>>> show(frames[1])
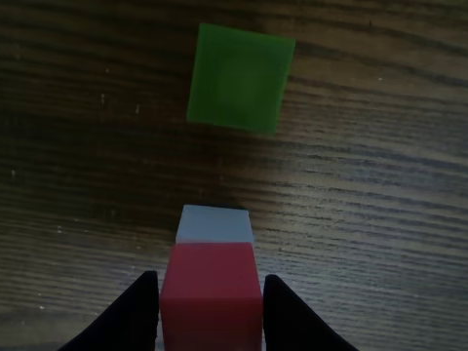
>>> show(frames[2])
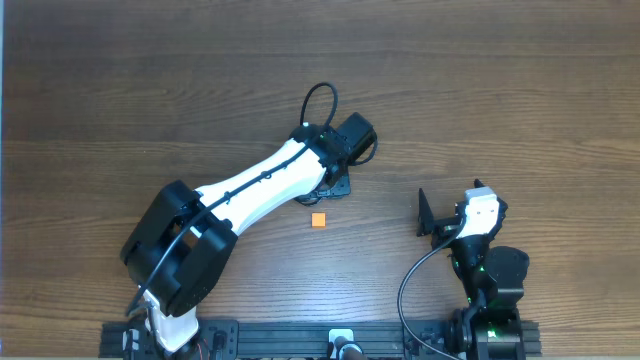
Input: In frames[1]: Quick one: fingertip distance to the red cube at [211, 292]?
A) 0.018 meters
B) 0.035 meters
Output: A
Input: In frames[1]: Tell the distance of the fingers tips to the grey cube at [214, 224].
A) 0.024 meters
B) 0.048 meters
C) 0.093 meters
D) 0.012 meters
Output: A
